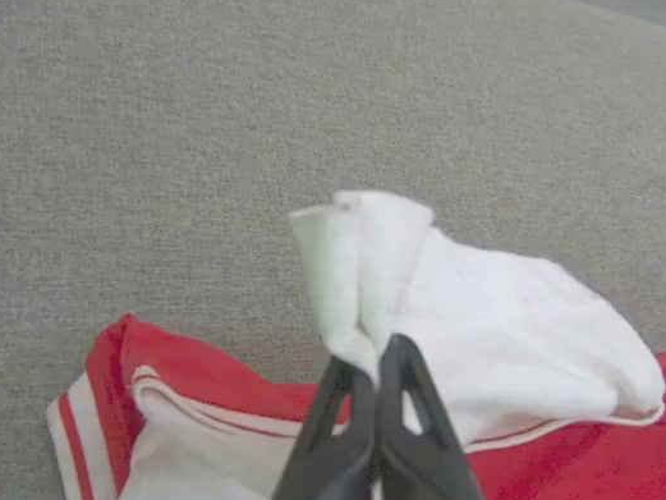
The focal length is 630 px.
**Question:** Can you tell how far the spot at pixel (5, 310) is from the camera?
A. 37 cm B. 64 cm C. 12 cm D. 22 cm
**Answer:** D.

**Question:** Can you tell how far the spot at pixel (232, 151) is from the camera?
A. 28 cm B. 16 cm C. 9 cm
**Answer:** A.

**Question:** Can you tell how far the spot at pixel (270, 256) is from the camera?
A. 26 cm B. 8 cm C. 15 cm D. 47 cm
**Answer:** A.

